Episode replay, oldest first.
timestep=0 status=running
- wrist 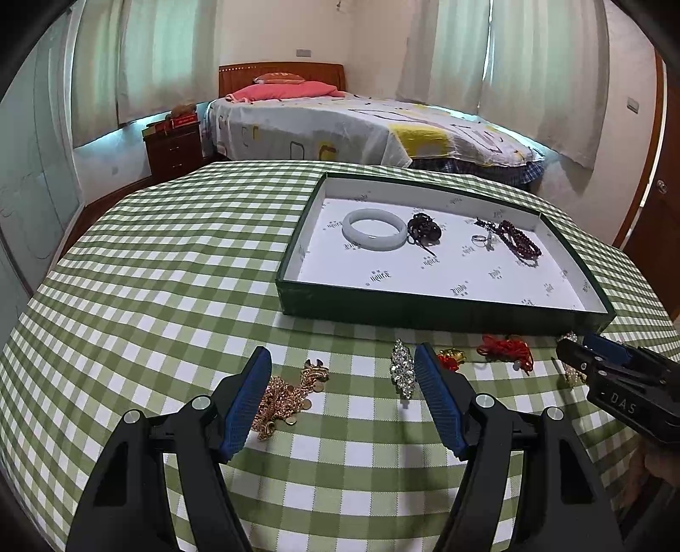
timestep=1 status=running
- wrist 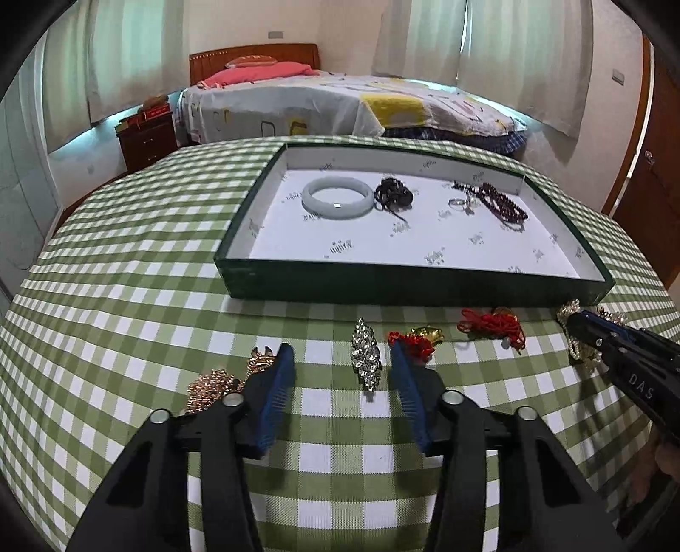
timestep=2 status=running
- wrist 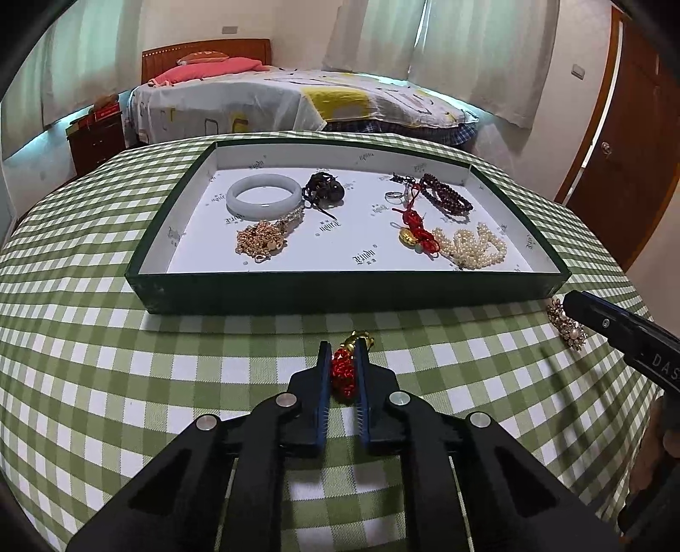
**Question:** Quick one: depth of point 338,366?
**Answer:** ~11.8 centimeters

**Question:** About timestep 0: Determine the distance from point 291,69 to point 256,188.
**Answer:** ~248.1 centimeters

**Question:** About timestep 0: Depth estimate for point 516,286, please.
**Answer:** ~22.5 centimeters

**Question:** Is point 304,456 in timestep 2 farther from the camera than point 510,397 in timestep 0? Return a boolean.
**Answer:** false

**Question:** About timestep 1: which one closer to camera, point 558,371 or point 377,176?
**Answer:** point 558,371

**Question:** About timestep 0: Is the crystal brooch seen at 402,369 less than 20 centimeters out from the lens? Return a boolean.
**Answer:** true

